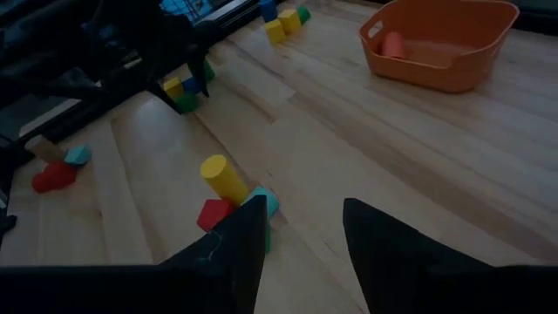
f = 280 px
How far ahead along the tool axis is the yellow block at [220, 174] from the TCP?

16.1 centimeters forward.

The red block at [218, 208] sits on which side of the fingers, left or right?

Left, I think.

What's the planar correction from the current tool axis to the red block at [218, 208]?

Shift 7.6 centimeters left and 9.2 centimeters down.

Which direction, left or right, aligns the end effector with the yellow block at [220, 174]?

Left.

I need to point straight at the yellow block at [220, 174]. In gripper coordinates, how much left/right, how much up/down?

You'd move 7.2 centimeters left and 5.7 centimeters down.

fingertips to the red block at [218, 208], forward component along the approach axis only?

Close to 15.6 centimeters.

